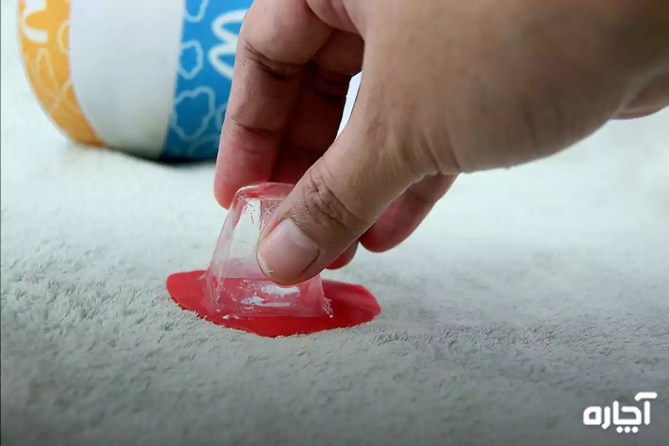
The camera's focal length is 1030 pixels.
Query: What's the z-distance of the ice cube near (x=244, y=268) from the camera? A rough figure will do.
Result: 30 centimetres.
Query: The ice cube near (x=244, y=268) is how far from the point at (x=342, y=361)? A rough figure will do.
Result: 6 centimetres.
Query: Which is the closer of the two, the point at (x=232, y=147) or the point at (x=342, y=361)?
Result: The point at (x=342, y=361).
Query: What depth does the camera see the point at (x=301, y=39) at? A rough figure will do.
Result: 29 centimetres.
Query: camera to the point at (x=285, y=354) distance pls
A rough figure will do.
Result: 25 centimetres.
Query: Between the point at (x=285, y=354) and the point at (x=232, y=147), what's the distance? A rough figure will do.
Result: 10 centimetres.
